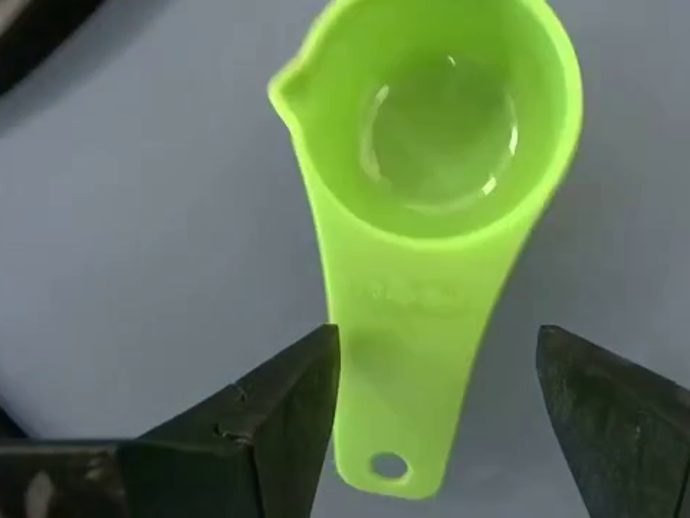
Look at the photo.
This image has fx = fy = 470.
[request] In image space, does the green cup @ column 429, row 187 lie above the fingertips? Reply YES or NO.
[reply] YES
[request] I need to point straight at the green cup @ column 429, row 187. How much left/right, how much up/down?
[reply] left by 1 mm; up by 31 mm
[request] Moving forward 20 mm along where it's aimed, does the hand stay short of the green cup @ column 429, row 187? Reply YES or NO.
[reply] YES
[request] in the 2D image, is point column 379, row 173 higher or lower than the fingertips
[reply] higher
